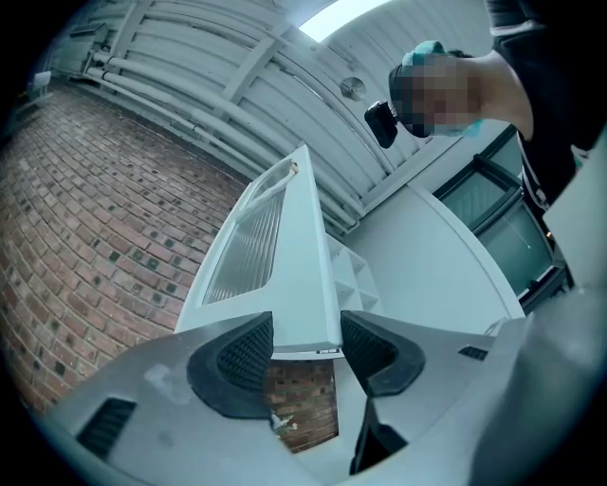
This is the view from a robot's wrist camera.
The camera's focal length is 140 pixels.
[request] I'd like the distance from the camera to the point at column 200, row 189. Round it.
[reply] About 29 inches.
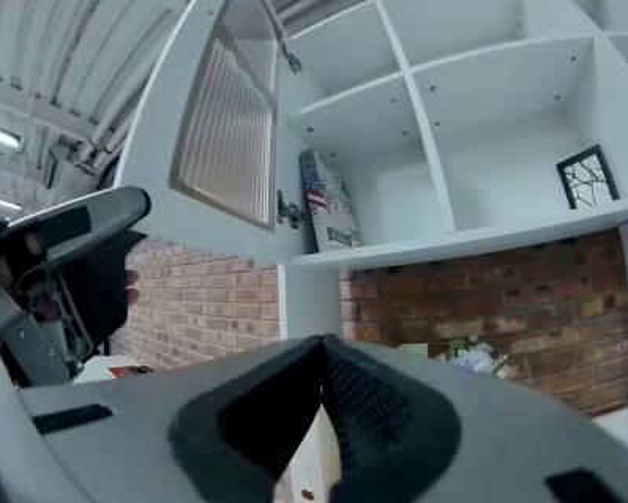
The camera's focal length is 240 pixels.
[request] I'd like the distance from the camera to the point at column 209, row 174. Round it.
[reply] About 12 inches.
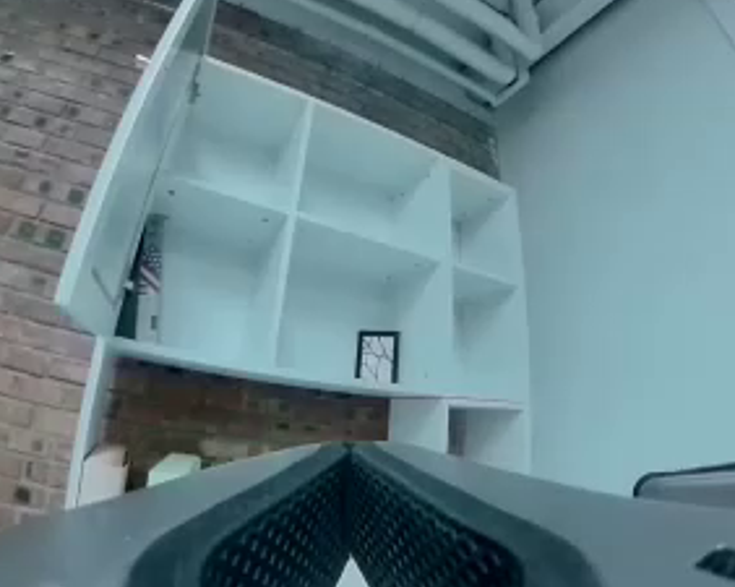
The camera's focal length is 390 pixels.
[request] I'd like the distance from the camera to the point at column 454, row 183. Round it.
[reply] About 44 inches.
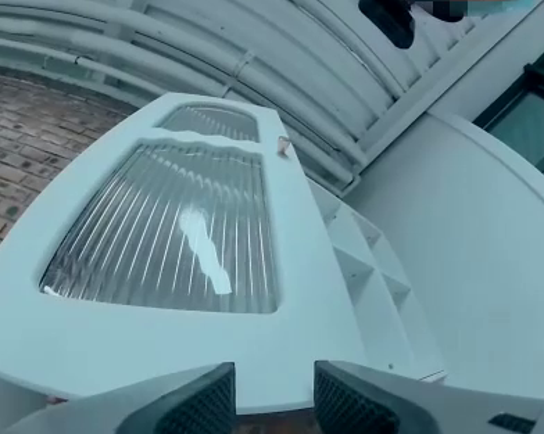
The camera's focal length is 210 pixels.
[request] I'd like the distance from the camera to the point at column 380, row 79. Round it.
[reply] About 56 inches.
